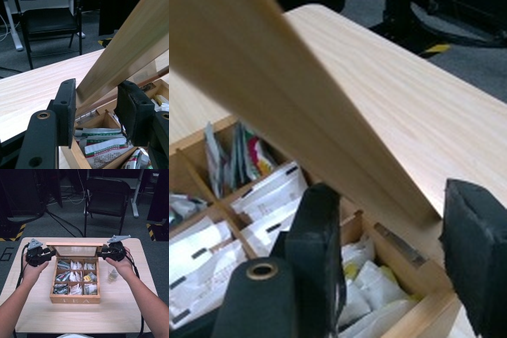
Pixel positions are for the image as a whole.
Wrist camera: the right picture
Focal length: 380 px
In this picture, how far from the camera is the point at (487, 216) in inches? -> 3.1in, roughly.
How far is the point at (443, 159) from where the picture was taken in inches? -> Maybe 14.5in.
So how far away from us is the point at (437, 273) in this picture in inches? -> Around 8.2in.
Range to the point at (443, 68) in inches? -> Estimated at 61.4in.
